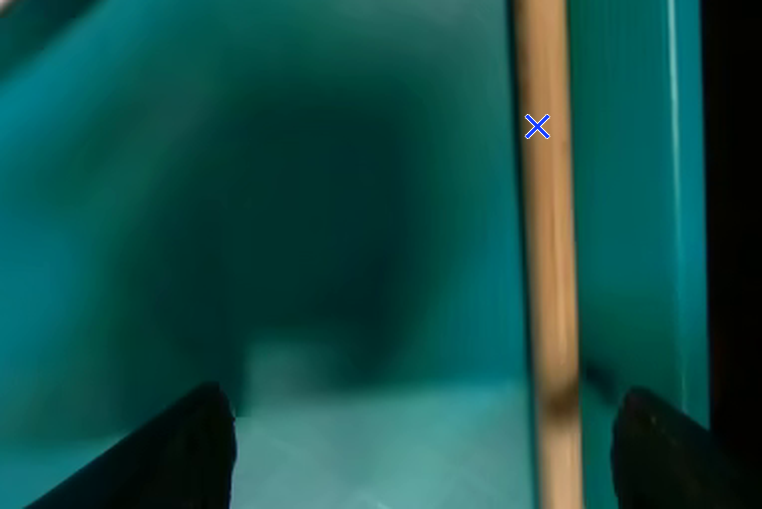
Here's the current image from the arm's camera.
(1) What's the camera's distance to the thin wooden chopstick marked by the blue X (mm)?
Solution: 100
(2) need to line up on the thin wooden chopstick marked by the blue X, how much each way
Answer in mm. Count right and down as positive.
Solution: [18, -37]
